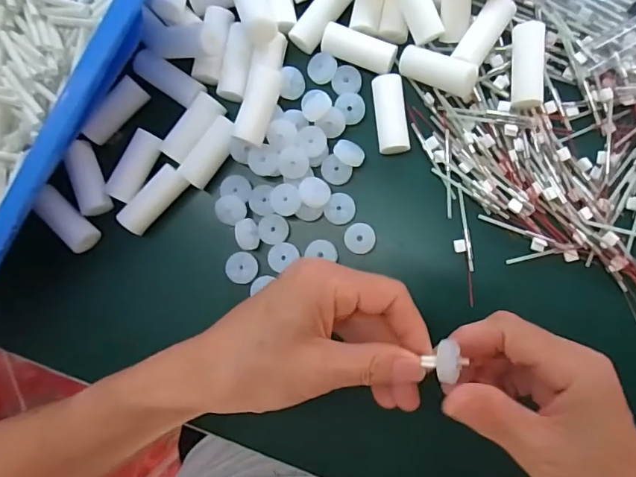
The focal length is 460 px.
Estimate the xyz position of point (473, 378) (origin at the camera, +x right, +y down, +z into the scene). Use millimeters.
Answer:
(86, 78, 250)

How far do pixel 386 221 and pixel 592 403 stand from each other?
0.17m

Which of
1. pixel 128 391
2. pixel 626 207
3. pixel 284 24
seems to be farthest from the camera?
pixel 284 24

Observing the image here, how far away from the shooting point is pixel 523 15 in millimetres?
308

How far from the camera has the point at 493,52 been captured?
30.6 centimetres

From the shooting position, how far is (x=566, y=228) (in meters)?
0.29

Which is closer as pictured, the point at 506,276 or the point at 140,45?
the point at 506,276

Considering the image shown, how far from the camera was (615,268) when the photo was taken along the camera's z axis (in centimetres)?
28.5

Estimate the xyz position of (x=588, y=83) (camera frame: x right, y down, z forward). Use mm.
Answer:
(182, -104, 295)

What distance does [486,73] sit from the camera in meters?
0.31

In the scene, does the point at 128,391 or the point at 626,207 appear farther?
the point at 626,207

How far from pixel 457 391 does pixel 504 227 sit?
13.6cm

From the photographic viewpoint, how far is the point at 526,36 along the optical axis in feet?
0.94

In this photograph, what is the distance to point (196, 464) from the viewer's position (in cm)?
44.6

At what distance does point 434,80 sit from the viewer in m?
0.30

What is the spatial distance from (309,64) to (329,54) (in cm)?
1.6

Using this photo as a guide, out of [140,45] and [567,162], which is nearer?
[567,162]

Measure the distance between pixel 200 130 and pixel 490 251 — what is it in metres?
0.21

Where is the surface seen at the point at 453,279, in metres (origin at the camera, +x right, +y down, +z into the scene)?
(0.092, 0.028, 0.306)

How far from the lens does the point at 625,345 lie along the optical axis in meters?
0.28

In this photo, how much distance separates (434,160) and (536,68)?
8.7 centimetres

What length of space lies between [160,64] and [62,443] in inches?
9.67

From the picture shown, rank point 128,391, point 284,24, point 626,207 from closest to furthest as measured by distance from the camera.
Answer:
point 128,391 → point 626,207 → point 284,24
